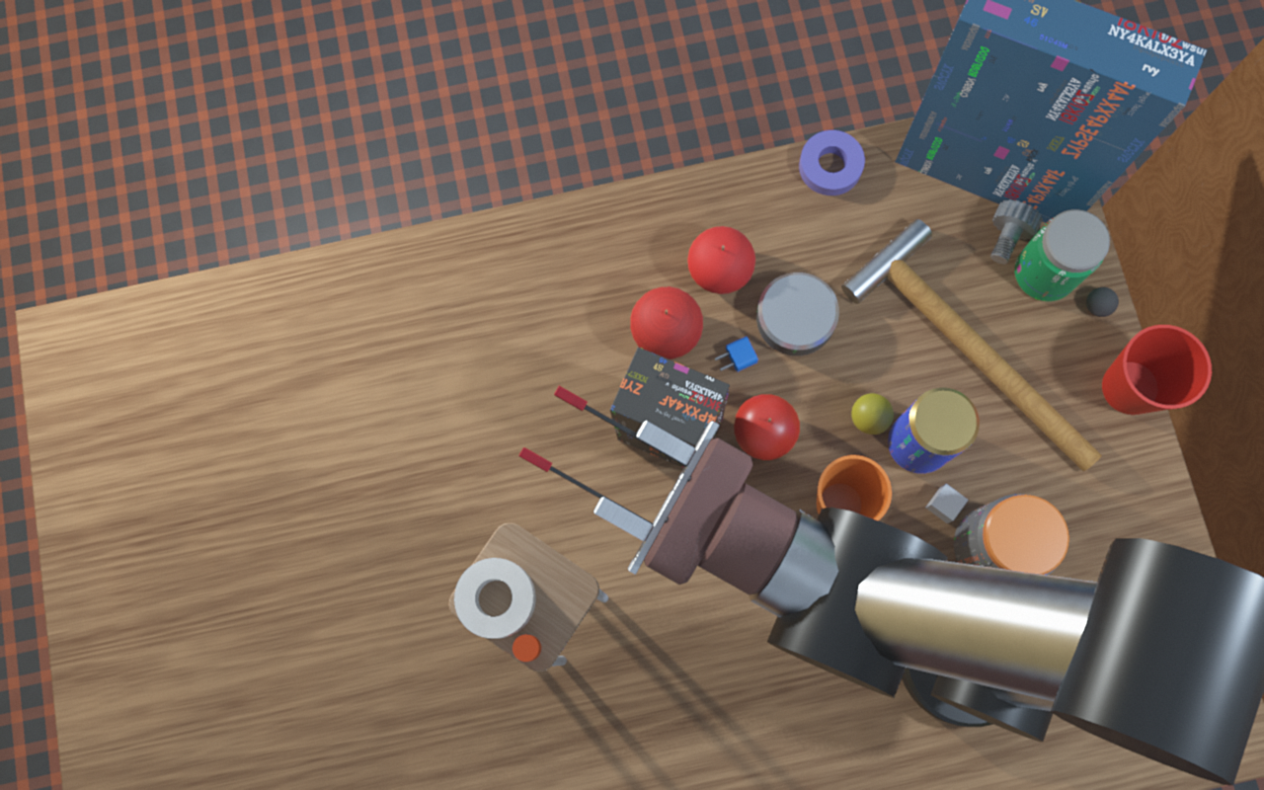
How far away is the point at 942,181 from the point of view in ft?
4.190

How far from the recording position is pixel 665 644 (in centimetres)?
118.1

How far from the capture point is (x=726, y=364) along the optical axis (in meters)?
1.242

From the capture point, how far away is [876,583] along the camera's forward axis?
31.50 inches

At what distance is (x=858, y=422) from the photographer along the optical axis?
1.192 metres

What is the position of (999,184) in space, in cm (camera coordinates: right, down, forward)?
(39.0, -22.4, 122.8)

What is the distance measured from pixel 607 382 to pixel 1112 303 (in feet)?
1.758

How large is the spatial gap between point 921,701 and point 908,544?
0.380m

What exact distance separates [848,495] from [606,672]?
30.9cm

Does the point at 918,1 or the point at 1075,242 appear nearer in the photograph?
the point at 1075,242

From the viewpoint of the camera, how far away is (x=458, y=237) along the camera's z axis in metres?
1.285

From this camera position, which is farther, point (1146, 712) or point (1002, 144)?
point (1002, 144)

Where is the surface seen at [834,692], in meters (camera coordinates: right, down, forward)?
(0.204, 0.300, 1.164)

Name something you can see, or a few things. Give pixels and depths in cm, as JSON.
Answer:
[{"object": "can", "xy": [797, 314], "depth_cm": 121.5}, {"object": "box", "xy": [1046, 102], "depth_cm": 105.2}]

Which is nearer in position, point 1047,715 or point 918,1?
point 1047,715

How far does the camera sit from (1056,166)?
1.146m

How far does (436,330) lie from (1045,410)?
649 mm

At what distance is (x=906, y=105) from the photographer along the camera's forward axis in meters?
2.088
